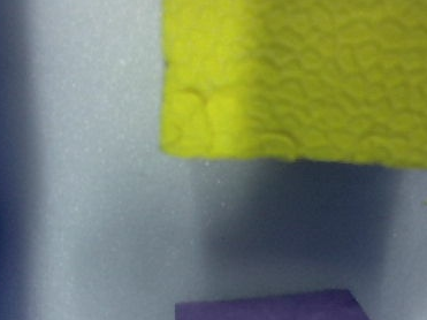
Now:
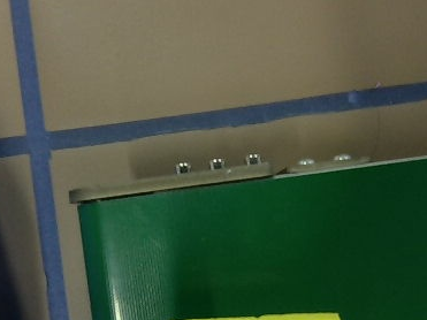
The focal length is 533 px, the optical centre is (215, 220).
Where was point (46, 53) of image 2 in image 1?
out of view
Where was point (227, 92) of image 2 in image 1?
out of view
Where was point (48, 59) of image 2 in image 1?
out of view
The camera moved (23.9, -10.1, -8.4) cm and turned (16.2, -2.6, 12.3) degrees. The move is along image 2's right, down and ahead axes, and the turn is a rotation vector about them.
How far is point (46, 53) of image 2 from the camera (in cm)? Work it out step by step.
In image 1: out of view, so can't triangulate
Depth ≈ 28.0 cm
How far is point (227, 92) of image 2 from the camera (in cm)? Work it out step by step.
In image 1: out of view, so can't triangulate
Depth ≈ 27.9 cm
